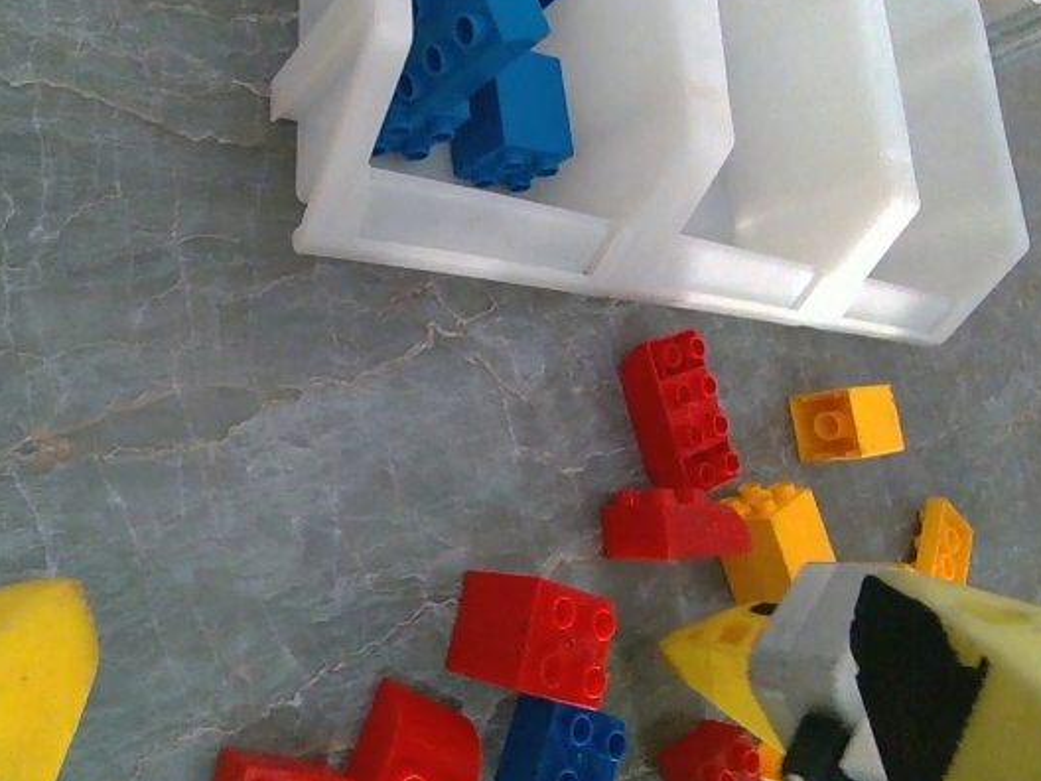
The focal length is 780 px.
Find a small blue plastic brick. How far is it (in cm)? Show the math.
Pixel: (560, 750)
Edge pixels: (505, 741), (616, 767)
Size in the image = √((616 - 505)² + (767 - 741)²) = 114 px
Physical size ≈ 3.7 cm
Depth = focal length × physical size / size in the image = 780 × 3.7 / 114 = 25.3 cm
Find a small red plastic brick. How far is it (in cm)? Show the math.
Pixel: (535, 636)
Edge pixels: (459, 618), (609, 653)
Size in the image = √((609 - 459)² + (653 - 618)²) = 154 px
Physical size ≈ 4.7 cm
Depth = focal length × physical size / size in the image = 780 × 4.7 / 154 = 23.8 cm
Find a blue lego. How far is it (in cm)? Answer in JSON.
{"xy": [513, 142], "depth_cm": 26.2}
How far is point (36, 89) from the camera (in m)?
0.213
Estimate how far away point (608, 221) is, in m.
0.263
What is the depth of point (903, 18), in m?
0.401
